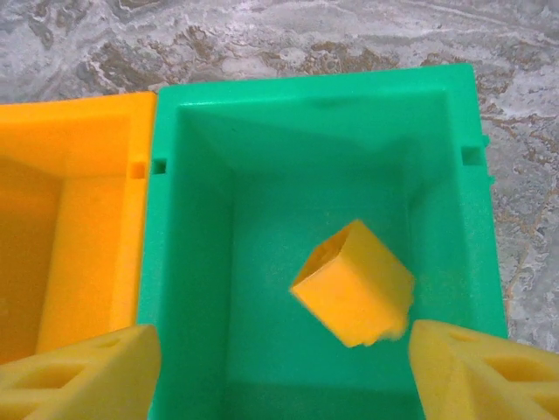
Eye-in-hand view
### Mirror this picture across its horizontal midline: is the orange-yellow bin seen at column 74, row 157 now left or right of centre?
left

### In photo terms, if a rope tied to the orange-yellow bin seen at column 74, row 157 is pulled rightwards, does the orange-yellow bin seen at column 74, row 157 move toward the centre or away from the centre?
toward the centre

